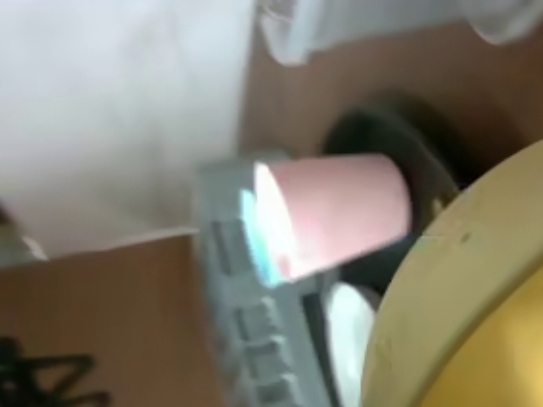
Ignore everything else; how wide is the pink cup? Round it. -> 7 cm
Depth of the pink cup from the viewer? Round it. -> 38 cm
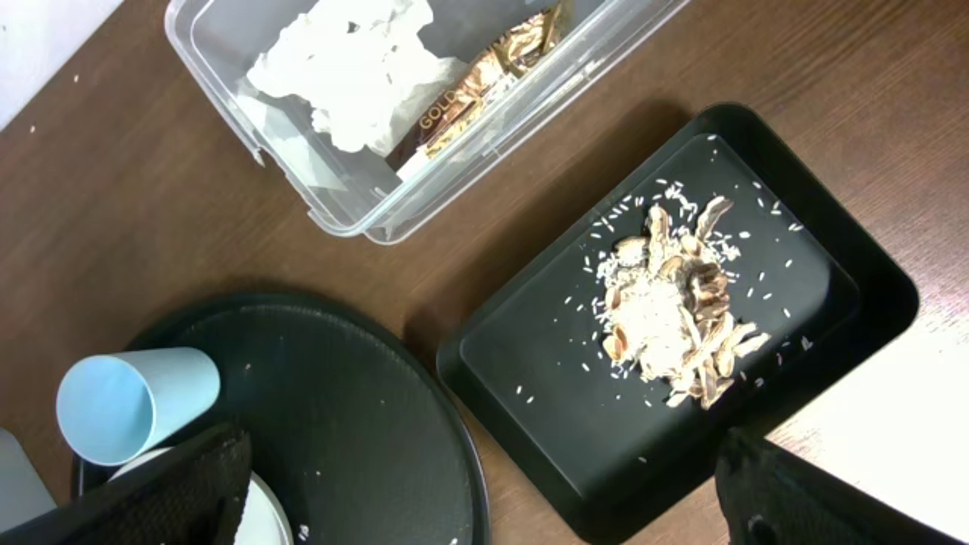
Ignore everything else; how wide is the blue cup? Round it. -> 7 cm
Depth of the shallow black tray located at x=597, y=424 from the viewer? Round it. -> 37 cm
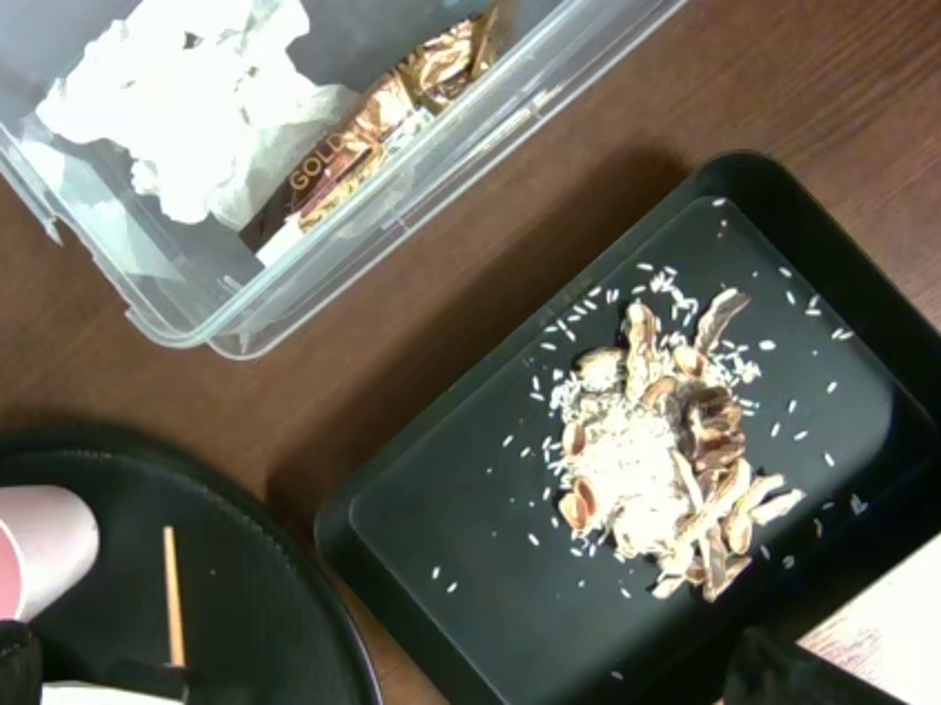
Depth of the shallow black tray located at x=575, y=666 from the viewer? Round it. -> 37 cm
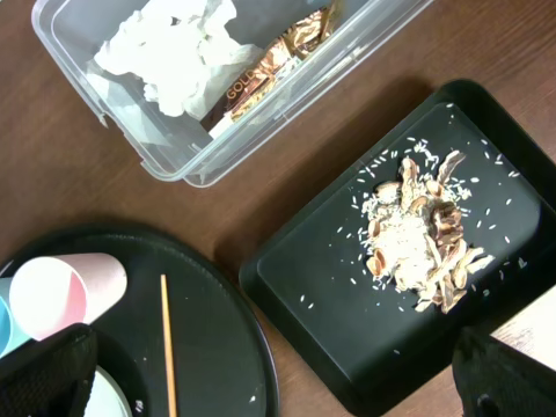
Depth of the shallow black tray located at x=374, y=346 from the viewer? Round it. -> 37 cm
